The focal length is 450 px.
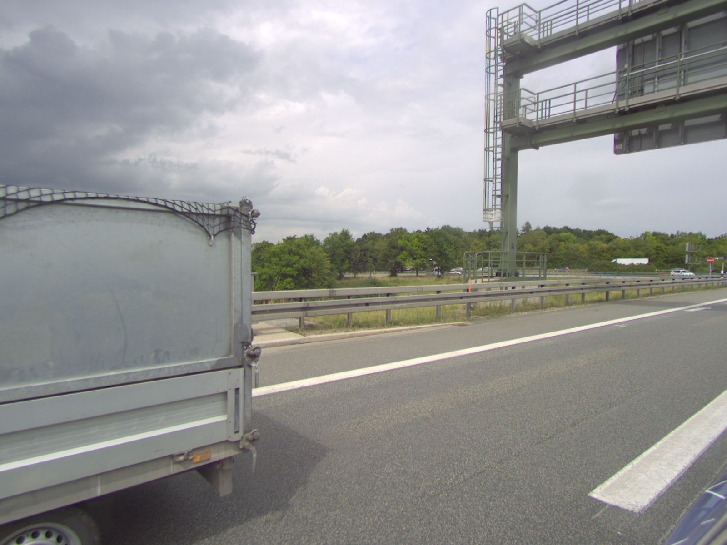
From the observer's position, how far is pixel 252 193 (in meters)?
2.40

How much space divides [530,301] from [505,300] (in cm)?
163

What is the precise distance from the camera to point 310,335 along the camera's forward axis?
8.99 meters

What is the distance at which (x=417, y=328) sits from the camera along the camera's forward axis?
1090 cm

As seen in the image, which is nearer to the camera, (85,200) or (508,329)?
(85,200)

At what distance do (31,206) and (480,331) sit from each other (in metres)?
9.42

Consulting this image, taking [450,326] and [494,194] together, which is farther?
[494,194]

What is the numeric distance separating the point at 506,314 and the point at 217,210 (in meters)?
13.2

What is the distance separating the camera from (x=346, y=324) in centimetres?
1062

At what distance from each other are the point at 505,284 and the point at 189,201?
45.7 feet

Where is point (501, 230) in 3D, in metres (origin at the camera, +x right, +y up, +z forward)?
(5.53, 1.62, 18.05)

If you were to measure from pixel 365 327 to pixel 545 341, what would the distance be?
3.89m

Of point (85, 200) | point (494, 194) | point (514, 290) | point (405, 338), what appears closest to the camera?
point (85, 200)

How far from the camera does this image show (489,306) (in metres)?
16.4

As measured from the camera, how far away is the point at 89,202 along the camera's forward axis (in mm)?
1892

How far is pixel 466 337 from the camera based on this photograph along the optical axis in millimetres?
9555

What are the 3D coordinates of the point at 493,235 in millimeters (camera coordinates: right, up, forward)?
(5140, 1387, 17853)

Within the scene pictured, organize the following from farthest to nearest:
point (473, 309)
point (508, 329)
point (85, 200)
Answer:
point (473, 309) → point (508, 329) → point (85, 200)

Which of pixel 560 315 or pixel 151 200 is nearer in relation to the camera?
pixel 151 200

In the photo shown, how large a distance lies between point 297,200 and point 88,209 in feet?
3.51

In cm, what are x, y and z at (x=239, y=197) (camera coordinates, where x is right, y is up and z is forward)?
(-65, 38, 235)

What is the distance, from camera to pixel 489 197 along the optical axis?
17.1 m

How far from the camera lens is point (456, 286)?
1320cm
